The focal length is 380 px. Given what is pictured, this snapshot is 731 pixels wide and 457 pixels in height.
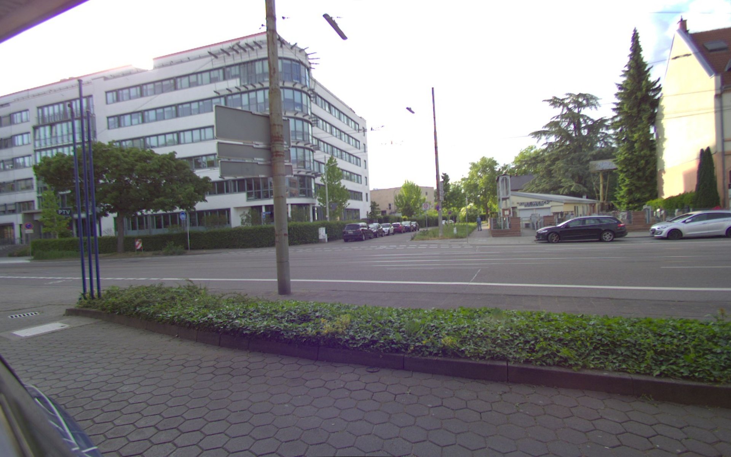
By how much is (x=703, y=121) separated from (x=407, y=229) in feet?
112

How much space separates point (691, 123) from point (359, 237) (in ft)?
91.4

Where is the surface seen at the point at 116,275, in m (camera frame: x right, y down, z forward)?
(-11.17, 2.18, 17.45)

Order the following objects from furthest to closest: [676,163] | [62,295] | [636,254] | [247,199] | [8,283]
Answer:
1. [247,199]
2. [676,163]
3. [8,283]
4. [636,254]
5. [62,295]

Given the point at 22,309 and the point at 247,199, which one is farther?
the point at 247,199

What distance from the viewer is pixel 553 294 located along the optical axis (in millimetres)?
8400

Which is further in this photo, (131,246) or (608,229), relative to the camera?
(131,246)

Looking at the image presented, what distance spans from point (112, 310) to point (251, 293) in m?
3.54

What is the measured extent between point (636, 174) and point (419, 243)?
26.5 meters

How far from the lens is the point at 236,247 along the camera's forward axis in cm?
3301

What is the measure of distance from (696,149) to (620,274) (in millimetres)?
28113

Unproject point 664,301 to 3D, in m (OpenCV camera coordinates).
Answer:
(5.45, 1.29, 6.80)

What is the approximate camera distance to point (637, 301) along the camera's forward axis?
273 inches

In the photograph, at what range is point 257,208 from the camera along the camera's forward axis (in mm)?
42380

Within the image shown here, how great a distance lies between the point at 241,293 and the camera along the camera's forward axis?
33.3 ft

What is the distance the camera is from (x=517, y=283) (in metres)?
9.81

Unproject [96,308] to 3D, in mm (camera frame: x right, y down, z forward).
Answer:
(-5253, 1572, 7568)

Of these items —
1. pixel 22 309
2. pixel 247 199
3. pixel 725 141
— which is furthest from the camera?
pixel 247 199

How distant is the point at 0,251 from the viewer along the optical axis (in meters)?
47.3

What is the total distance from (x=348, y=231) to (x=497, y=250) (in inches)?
631

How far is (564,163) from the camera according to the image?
6927cm

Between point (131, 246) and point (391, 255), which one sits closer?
point (391, 255)

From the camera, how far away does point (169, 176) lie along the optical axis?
31442 millimetres
